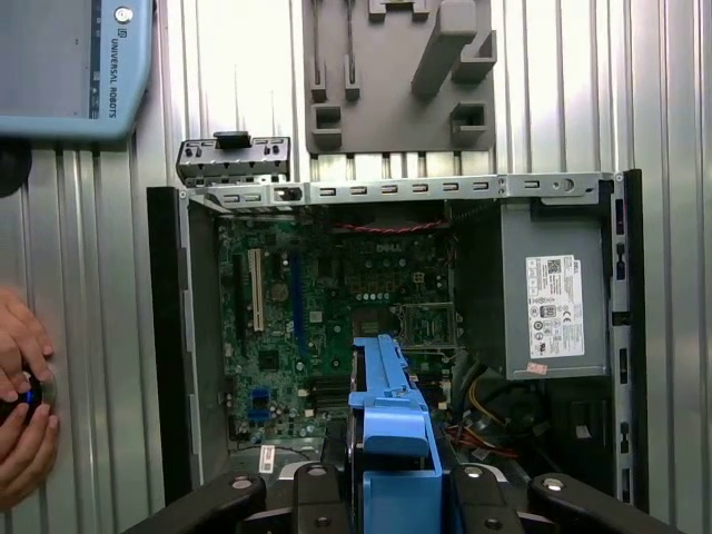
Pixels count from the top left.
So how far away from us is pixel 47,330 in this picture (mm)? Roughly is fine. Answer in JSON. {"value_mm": 479}
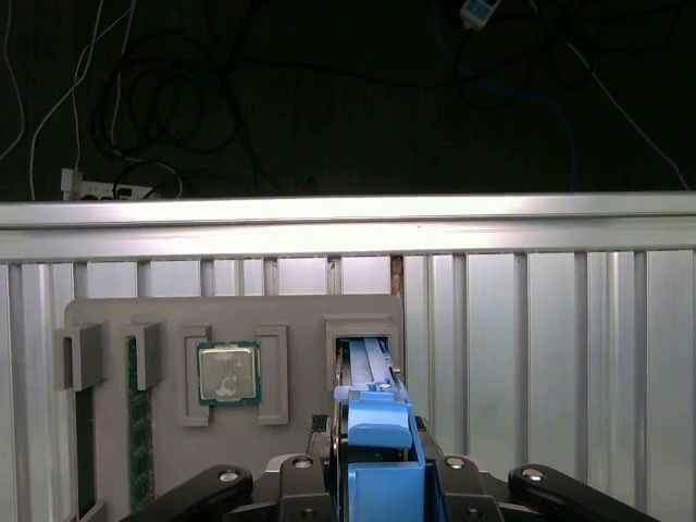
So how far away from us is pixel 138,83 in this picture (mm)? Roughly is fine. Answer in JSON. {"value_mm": 1081}
